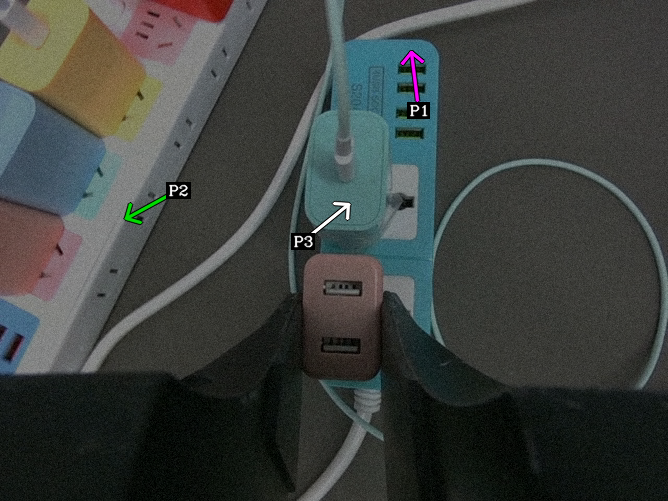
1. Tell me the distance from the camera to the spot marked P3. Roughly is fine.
14 cm
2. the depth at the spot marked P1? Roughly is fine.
19 cm
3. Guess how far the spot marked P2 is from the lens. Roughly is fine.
19 cm
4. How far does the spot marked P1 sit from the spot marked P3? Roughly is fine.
10 cm
